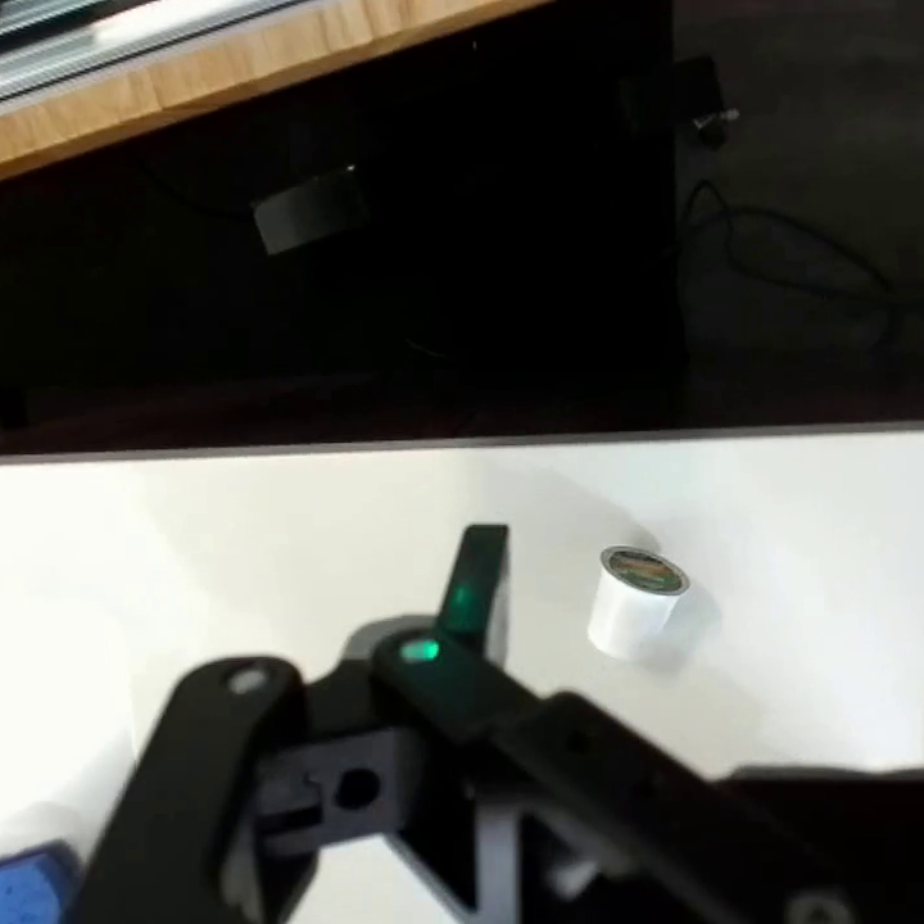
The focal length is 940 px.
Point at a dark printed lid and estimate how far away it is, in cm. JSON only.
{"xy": [644, 570], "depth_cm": 49.6}
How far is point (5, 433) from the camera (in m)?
0.80
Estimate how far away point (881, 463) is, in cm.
50.5
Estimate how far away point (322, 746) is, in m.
0.11
